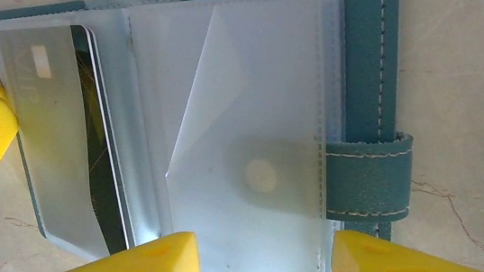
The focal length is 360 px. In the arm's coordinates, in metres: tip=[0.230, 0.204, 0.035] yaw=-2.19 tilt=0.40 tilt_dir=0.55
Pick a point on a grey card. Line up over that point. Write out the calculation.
Grey card: at (50, 133)
Where the gripper would land: (276, 228)
Gap right in the image ≈ -0.088 m
Gap up in the image ≈ 0.018 m
Image right, in the arm's axes = (cos(yaw), sin(yaw)) = (cos(-2.19), sin(-2.19)) = (-0.580, -0.814)
Image up, in the arm's axes = (-sin(yaw), cos(yaw)) = (0.814, -0.580)
Move = gap right * image right + gap up * image up = -0.088 * (-0.580, -0.814) + 0.018 * (0.814, -0.580) = (0.066, 0.061) m
Goal = tip + move = (0.230, 0.204) + (0.066, 0.061) = (0.296, 0.265) m
Length of the move = sqrt(0.066^2 + 0.061^2) = 0.090 m
Already lined up (within 0.02 m)? 0.090 >= 0.02, so no
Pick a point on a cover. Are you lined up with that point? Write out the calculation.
Cover: at (366, 33)
Where the gripper would land: (276, 228)
Gap right in the image ≈ 0.020 m
Gap up in the image ≈ 0.055 m
Image right, in the arm's axes = (cos(yaw), sin(yaw)) = (cos(-2.19), sin(-2.19)) = (-0.580, -0.814)
Image up, in the arm's axes = (-sin(yaw), cos(yaw)) = (0.814, -0.580)
Move = gap right * image right + gap up * image up = 0.020 * (-0.580, -0.814) + 0.055 * (0.814, -0.580) = (0.033, -0.048) m
Goal = tip + move = (0.230, 0.204) + (0.033, -0.048) = (0.263, 0.156) m
Length of the move = sqrt(0.033^2 + (-0.048)^2) = 0.058 m
Lined up (within 0.02 m)? 0.058 >= 0.02, so no
